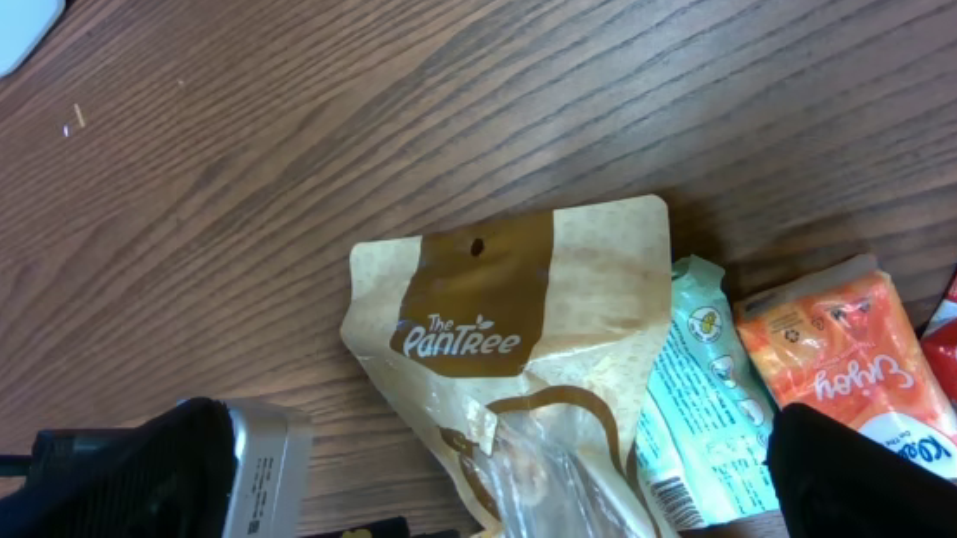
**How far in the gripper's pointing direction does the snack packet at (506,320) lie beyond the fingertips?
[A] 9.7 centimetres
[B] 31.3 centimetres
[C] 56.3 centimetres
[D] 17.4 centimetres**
A

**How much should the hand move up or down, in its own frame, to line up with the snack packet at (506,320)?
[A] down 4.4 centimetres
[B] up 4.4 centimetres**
A

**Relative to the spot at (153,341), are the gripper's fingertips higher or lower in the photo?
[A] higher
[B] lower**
B

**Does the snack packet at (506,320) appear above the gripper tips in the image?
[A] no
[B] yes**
B

